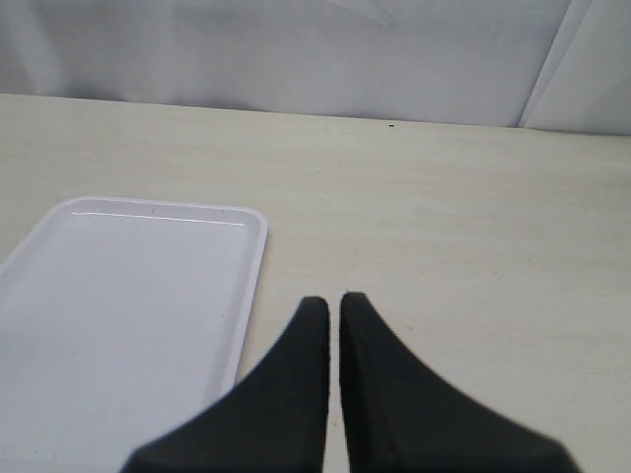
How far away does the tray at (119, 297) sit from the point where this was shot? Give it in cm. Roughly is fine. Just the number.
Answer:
38
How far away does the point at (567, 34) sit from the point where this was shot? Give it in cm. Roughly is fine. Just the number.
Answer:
56
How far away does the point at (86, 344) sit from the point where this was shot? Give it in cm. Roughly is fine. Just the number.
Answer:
34
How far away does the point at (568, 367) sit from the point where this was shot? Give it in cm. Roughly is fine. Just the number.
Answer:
34
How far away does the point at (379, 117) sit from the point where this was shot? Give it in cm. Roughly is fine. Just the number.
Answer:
66
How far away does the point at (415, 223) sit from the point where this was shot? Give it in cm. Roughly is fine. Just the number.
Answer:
48
